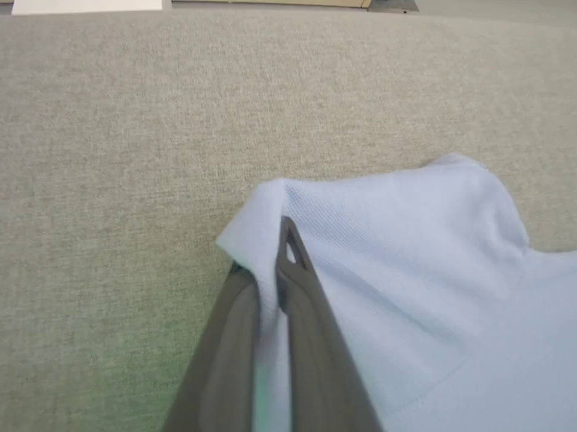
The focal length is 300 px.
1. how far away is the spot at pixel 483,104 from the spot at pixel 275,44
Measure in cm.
12.6
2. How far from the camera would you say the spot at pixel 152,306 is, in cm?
10.8
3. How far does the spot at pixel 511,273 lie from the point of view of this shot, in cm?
13.6
